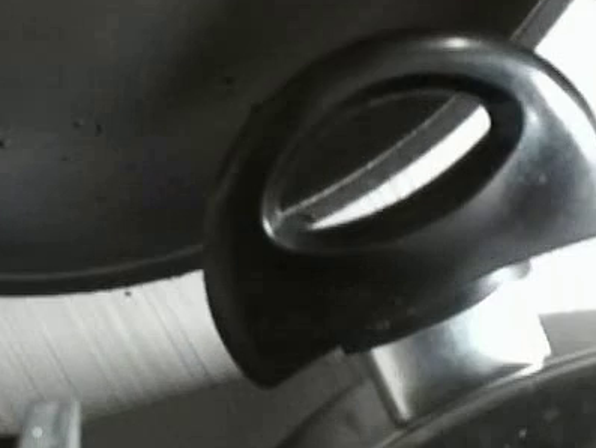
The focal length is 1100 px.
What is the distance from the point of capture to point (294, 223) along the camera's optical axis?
0.221 metres

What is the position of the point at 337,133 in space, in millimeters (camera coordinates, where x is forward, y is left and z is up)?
(281, -9, 22)

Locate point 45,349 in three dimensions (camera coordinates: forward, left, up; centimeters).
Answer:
(32.1, 7.5, -3.7)

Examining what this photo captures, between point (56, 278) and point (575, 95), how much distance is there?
12.4 centimetres

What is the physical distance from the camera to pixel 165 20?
0.320 metres

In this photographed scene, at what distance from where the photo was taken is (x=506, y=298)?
0.228 metres

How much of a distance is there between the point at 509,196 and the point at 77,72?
0.491 ft

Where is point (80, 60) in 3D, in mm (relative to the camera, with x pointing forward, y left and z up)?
(318, 63, 47)

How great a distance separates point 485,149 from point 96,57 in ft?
0.459

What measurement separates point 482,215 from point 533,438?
44 millimetres

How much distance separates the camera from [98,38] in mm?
319

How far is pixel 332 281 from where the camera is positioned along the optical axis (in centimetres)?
21.6

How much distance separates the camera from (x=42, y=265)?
27.0 cm

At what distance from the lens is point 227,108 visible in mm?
318

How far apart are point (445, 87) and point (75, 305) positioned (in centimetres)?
14.8

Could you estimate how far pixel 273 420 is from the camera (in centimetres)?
32.5

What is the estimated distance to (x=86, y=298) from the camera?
1.055 ft
